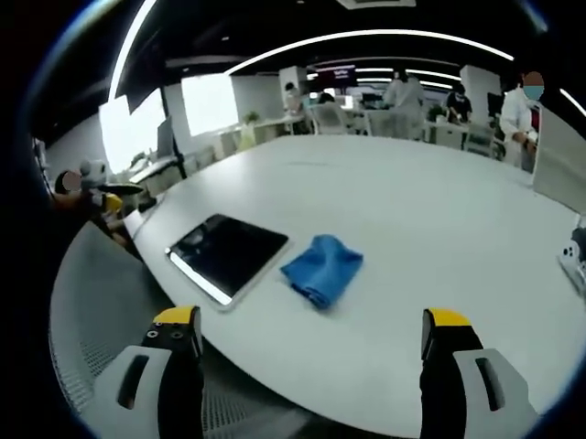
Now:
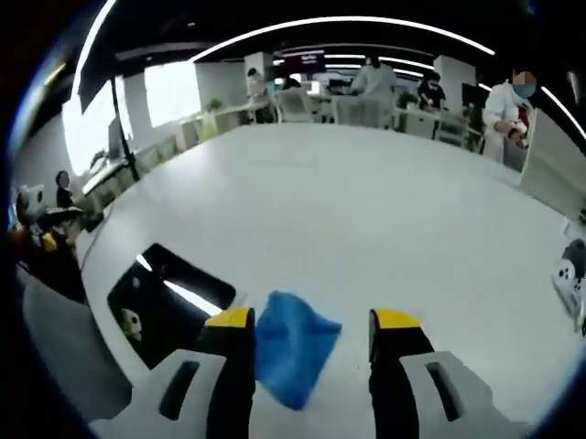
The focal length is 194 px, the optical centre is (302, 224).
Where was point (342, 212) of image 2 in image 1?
[368, 196]
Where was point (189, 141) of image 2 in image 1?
[228, 151]
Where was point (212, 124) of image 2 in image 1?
[251, 136]
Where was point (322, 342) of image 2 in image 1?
[349, 267]
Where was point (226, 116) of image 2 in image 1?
[264, 128]
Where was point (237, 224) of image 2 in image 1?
[287, 202]
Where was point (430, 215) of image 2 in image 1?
[440, 200]
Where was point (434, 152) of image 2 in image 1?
[456, 158]
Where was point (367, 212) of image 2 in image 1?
[387, 196]
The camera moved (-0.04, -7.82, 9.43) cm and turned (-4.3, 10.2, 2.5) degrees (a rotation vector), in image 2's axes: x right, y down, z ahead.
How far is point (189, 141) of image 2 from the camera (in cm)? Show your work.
In image 1: (228, 151)
Lens distortion: too large to triangulate
Depth ≈ 372.8 cm
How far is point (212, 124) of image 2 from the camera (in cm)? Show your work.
In image 1: (251, 136)
Lens distortion: too large to triangulate
Depth ≈ 337.0 cm
